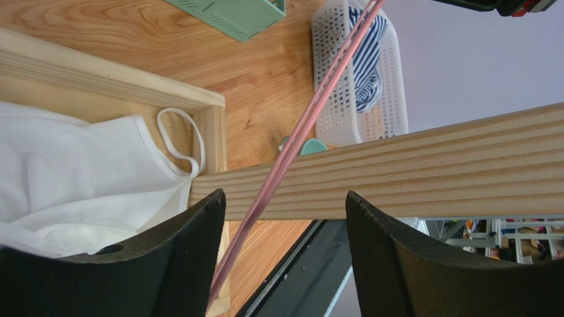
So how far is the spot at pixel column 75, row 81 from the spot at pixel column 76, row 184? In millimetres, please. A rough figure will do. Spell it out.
Eighty-eight millimetres.
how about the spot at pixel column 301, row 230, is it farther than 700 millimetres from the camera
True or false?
False.
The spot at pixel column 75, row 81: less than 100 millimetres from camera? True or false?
False.
